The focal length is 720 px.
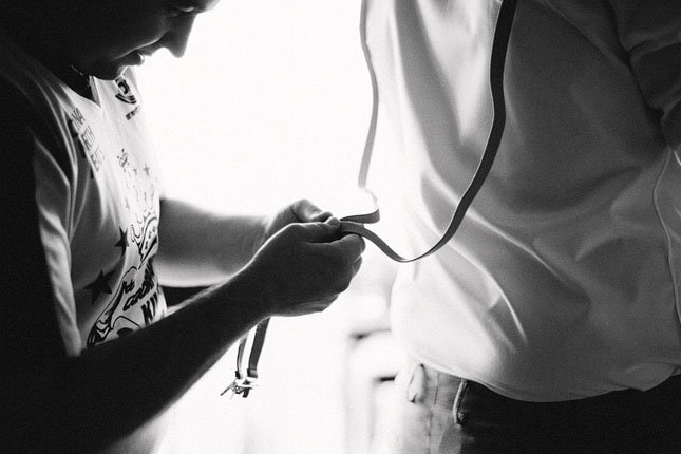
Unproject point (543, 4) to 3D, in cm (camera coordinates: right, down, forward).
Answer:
(19, -21, 67)

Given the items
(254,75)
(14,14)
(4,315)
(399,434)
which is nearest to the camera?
(4,315)

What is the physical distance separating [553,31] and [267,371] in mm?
1625

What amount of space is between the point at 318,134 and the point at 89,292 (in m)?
1.38

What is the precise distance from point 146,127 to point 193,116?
1.07 meters

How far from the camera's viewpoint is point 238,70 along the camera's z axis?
6.26ft

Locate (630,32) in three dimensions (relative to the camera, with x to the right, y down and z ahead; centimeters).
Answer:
(26, -17, 63)

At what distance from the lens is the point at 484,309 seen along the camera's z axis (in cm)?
75

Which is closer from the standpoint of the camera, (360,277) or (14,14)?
(14,14)

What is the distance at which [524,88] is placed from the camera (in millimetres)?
692

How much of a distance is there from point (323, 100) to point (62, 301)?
4.87 feet

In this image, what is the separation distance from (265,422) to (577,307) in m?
1.59

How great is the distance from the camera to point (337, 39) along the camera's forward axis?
1.95 meters

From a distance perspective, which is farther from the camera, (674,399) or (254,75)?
(254,75)

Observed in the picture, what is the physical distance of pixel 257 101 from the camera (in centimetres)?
194

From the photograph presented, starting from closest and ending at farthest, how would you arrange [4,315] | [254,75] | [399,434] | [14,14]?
[4,315]
[14,14]
[399,434]
[254,75]

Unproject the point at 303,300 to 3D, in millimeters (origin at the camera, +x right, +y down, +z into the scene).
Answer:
(-36, 72, 703)

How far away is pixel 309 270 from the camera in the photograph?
0.70 metres

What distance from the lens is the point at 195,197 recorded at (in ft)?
3.33

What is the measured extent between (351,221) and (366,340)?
123 centimetres

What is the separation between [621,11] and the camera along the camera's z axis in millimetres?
627

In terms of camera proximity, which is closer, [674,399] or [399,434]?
[674,399]

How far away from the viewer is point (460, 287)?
2.57 ft
